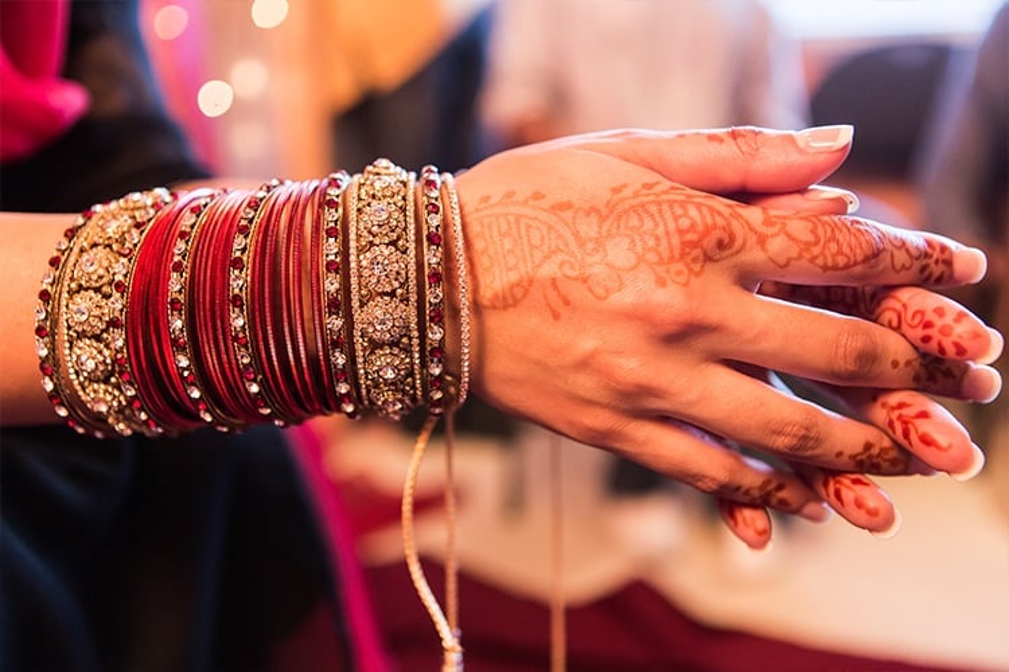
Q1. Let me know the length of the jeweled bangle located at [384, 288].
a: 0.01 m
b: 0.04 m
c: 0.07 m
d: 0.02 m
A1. c: 0.07 m

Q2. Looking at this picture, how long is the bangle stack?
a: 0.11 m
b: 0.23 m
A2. a: 0.11 m

